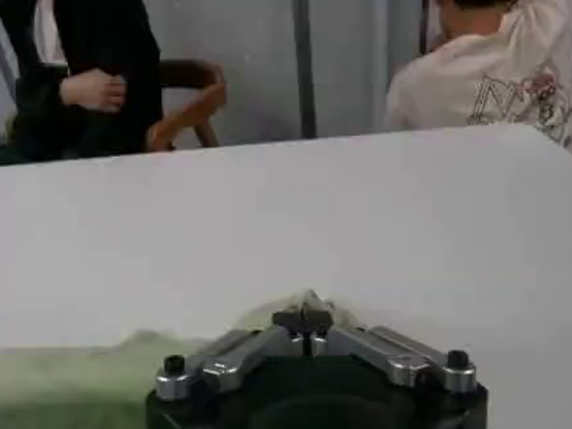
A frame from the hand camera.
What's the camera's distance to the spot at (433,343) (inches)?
12.0 inches
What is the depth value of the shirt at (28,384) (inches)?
11.8 inches
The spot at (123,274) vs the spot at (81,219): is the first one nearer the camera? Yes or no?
Yes
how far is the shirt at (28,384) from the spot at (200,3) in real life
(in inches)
67.2 inches
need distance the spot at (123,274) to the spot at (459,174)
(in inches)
15.7 inches
